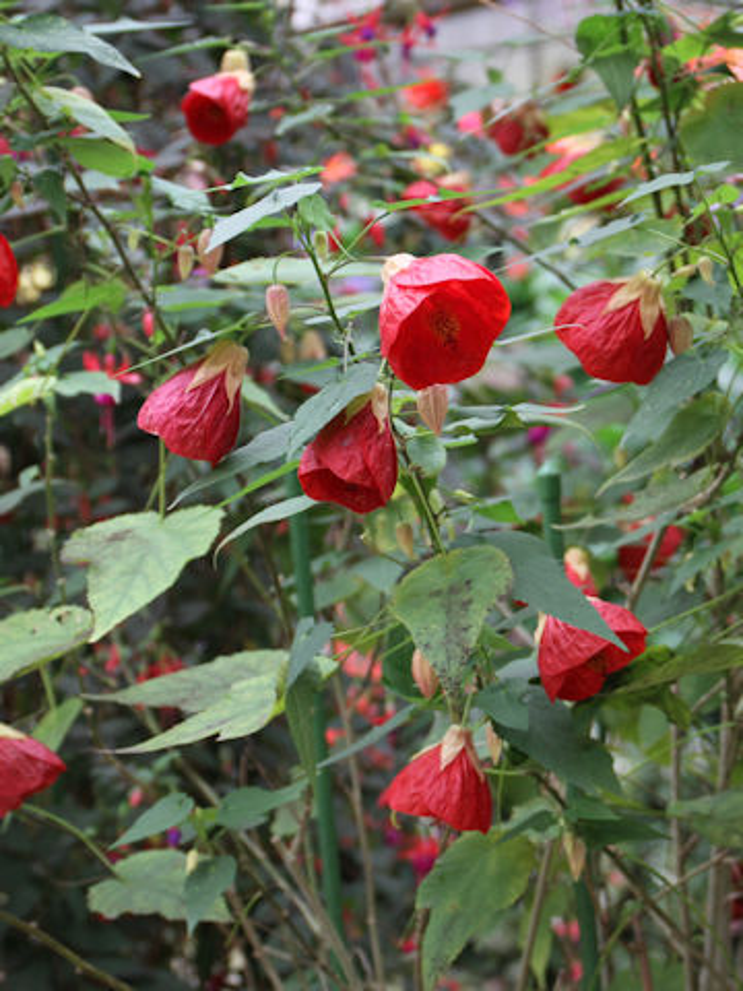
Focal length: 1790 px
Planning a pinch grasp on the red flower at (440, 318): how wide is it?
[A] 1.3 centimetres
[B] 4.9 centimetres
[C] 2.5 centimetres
B
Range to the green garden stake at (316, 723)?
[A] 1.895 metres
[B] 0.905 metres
B
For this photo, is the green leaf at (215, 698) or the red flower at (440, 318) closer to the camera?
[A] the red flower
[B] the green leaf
A
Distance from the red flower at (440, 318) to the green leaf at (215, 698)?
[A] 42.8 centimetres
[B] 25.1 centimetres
B
